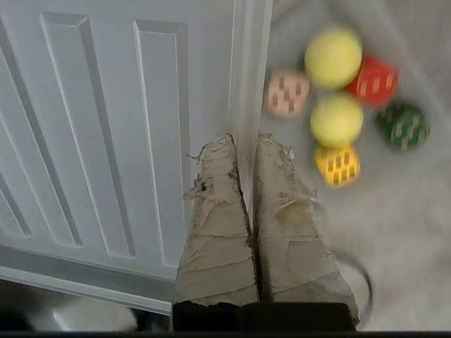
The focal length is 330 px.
Trimming one side off the image so that the dark green die seen at x=401, y=121 is cut out, which side goes, the left or right?
Answer:
right
Which side, right or left, should the arm veer to avoid clipping the dark green die seen at x=401, y=121?
Answer:
left
To drag the yellow die seen at x=337, y=161 toward the centre of the photo, which way should it be pulled, right or left?
Answer:
left
